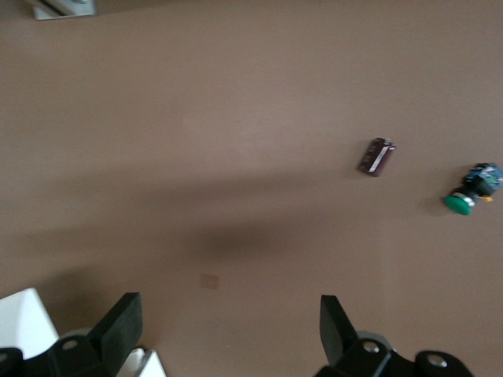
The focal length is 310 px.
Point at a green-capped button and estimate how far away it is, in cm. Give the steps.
Pixel: (471, 190)
Edges: (463, 177), (488, 201)
Size in the image = √((488 - 463)² + (201 - 177)²) = 35 px
Physical size ≈ 4.8 cm
Distance from the camera = focal length × physical size / size in the image = 310 × 4.8 / 35 = 42.5 cm
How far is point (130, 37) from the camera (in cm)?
43.7
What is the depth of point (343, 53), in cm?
43.7
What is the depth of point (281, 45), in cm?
43.7
